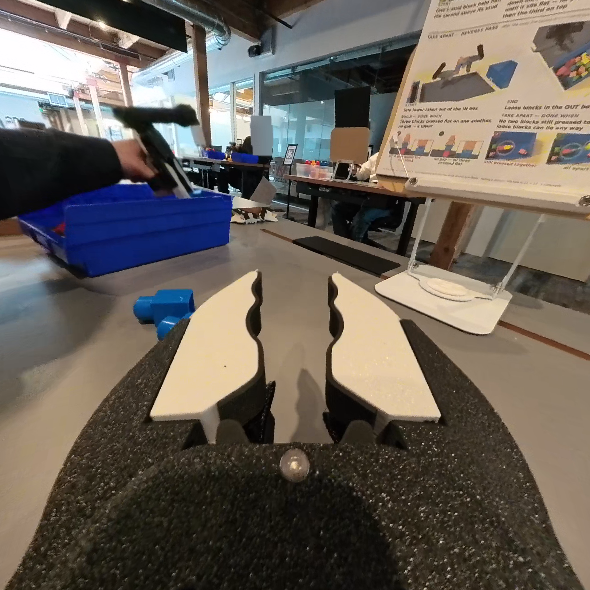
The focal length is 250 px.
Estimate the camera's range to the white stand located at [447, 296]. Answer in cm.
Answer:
I'd say 39.5 centimeters.
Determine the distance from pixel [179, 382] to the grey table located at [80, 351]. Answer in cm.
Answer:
The distance is about 23.7 centimeters.
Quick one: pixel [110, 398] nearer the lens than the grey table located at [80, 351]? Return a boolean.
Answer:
True
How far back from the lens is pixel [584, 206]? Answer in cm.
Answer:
Its depth is about 28.2 centimeters.
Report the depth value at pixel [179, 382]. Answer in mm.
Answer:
Roughly 69 millimeters from the viewpoint.
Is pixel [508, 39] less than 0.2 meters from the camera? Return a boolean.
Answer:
False
